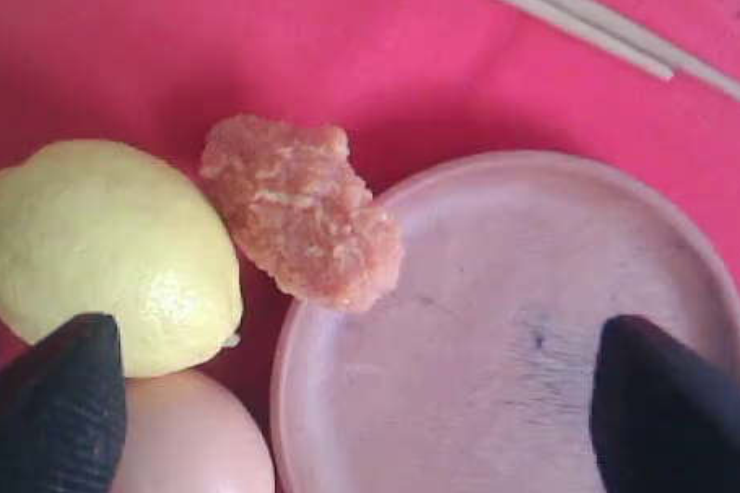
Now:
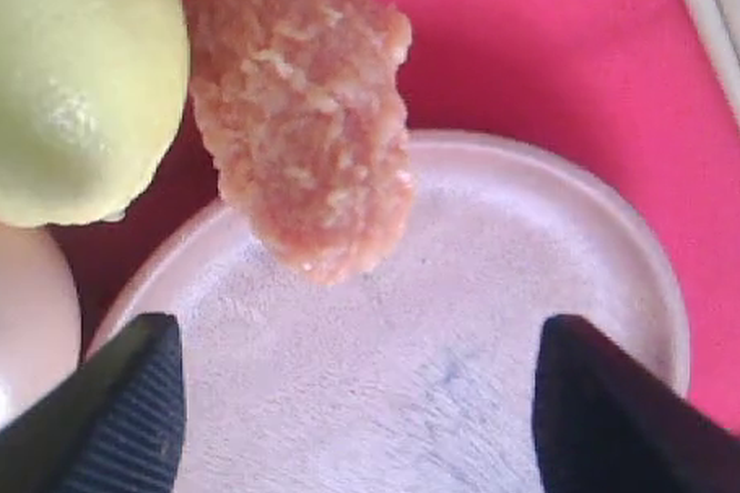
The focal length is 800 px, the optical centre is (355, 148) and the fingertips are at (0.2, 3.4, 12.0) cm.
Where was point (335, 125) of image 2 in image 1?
[317, 211]
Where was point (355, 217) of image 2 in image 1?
[356, 256]
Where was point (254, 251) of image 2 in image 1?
[341, 323]
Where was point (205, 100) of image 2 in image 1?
[245, 240]
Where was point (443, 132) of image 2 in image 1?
[408, 180]
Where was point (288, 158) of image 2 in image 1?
[303, 245]
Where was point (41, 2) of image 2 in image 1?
[115, 236]
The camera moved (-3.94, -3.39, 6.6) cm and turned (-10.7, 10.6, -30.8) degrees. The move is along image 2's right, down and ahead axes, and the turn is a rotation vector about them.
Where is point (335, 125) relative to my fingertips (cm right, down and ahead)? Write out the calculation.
In image 1: (317, 211)
Lens distortion: small
Without the rotation = (317, 211) rotated by (10.7, -10.6, 30.8) degrees = (184, -2)
Disparity in x = 184 − 335 = -151 px
Pixels from centre = 184 − 355 = -171 px
Depth = (focal length × move right − pixels from centre × move ahead) / disparity = (800 × (-3.94) − (-171) × 6.6) / (-151) = (-3152 − (-1128.6)) / (-151) = -2023.4 / (-151) = 13.4 cm
Right of the camera = (x − centre x) × depth / focal length = (335 − 355) × 13.4 / 800 = -0.3 cm
Down from the camera = (y − centre y) × depth / focal length = (125 − 148) × 13.4 / 800 = -0.4 cm
Offset = (right, down, depth) − fingertips = (-0.3, -0.4, 13.4) − (0.2, 3.4, 12.0) = (-0.5, -3.8, 1.4) cm
Between the fingers? no
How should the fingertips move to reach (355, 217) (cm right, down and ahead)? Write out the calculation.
In image 1: (356, 256)
Lens distortion: small
Without the rotation = (356, 256) rotated by (10.7, -10.6, 30.8) degrees = (196, 59)
Disparity in x = 196 − 355 = -159 px
Pixels from centre = 196 − 355 = -159 px
Depth = (focal length × move right − pixels from centre × move ahead) / disparity = (800 × (-3.94) − (-159) × 6.6) / (-159) = (-3152 − (-1049.4)) / (-159) = -2102.6 / (-159) = 13.2 cm
Right of the camera = (x − centre x) × depth / focal length = (355 − 355) × 13.2 / 800 = 0.0 cm
Down from the camera = (y − centre y) × depth / focal length = (217 − 148) × 13.2 / 800 = 1.1 cm
Offset = (right, down, depth) − fingertips = (0.0, 1.1, 13.2) − (0.2, 3.4, 12.0) = (-0.2, -2.3, 1.2) cm
Between the fingers? no
